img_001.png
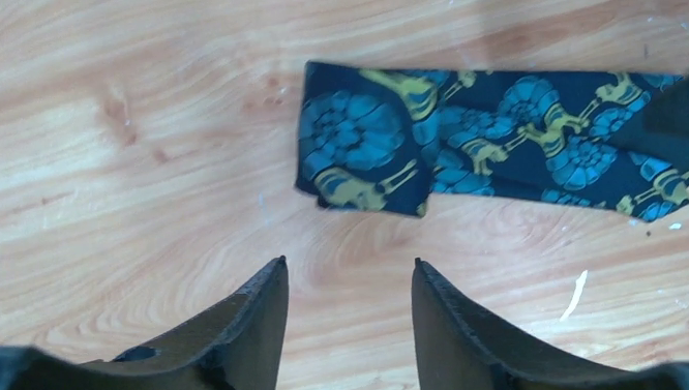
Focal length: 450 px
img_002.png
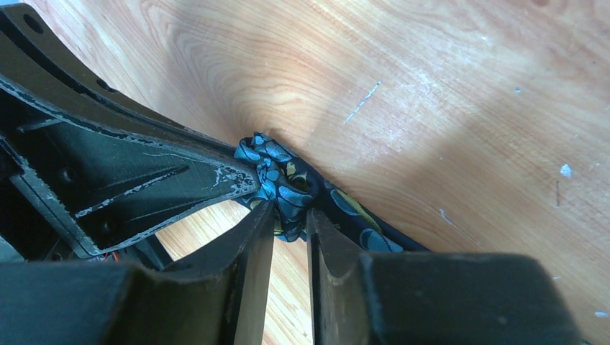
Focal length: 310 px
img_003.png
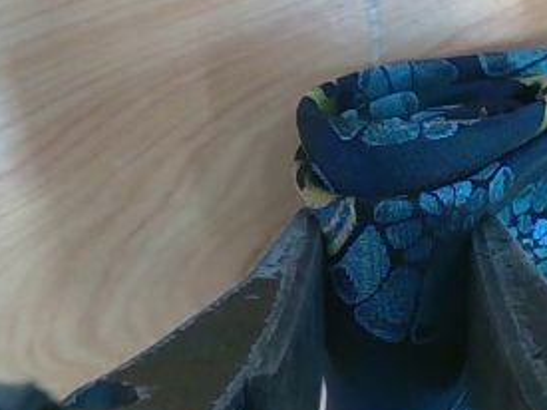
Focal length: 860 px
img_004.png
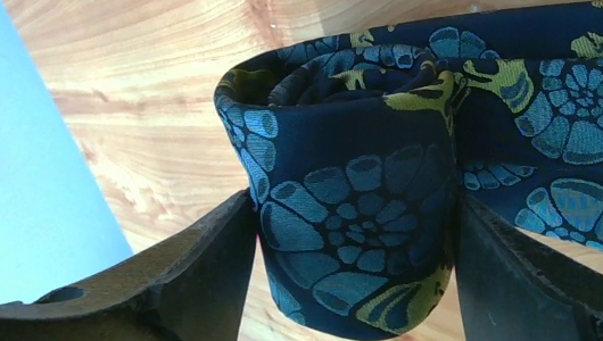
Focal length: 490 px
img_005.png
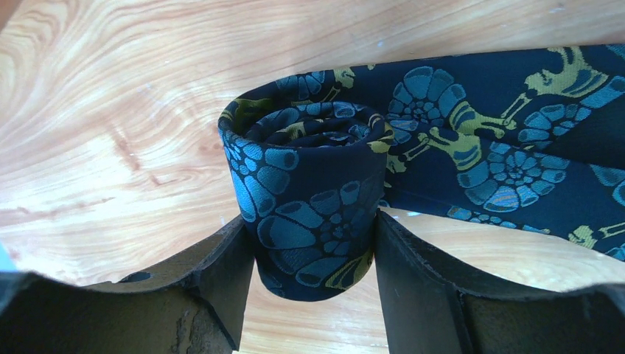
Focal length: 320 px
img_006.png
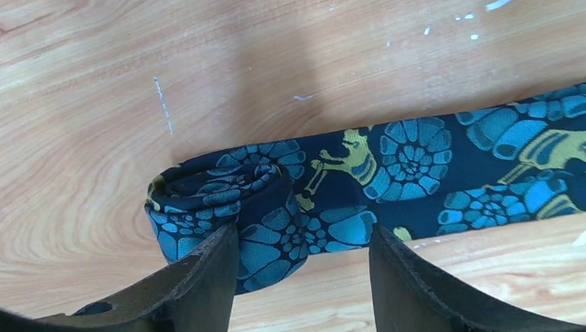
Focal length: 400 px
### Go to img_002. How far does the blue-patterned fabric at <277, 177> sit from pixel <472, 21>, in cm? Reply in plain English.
Looks like 9.7 cm.

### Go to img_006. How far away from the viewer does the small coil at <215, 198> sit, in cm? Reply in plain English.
Roughly 14.0 cm.

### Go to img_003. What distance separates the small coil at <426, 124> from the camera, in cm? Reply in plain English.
It's roughly 13.2 cm from the lens.

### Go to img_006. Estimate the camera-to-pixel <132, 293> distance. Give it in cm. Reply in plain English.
8.5 cm.

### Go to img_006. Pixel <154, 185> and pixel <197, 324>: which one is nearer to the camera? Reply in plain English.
Pixel <197, 324> is closer.

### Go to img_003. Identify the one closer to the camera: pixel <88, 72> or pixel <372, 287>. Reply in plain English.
That would be pixel <372, 287>.

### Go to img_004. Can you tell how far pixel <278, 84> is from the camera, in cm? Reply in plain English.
Close to 16.2 cm.

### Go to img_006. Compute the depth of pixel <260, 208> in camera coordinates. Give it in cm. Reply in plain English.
Close to 14.3 cm.

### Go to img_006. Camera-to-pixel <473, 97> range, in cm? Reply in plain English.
Roughly 15.5 cm.

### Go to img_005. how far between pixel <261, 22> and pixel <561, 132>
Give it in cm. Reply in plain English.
They're about 14.1 cm apart.

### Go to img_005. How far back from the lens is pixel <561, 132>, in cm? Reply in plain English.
It's roughly 12.1 cm from the lens.

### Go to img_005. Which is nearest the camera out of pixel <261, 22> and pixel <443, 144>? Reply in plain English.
Pixel <443, 144> is nearer the lens.

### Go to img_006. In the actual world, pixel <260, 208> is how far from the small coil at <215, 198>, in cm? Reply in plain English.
Just about 1.6 cm.

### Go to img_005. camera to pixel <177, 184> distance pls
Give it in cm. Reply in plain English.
I'd estimate 22.7 cm.

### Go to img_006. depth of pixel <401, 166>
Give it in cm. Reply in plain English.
I'd estimate 15.1 cm.

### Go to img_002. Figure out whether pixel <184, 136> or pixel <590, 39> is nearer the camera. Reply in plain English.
Pixel <590, 39>, I think.

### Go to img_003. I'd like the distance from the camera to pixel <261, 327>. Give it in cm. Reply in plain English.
Somewhere near 9.6 cm.

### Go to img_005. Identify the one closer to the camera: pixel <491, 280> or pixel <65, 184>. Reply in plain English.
Pretty sure it's pixel <491, 280>.

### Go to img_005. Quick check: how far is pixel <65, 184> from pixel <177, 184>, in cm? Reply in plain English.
Estimated: 14.4 cm.

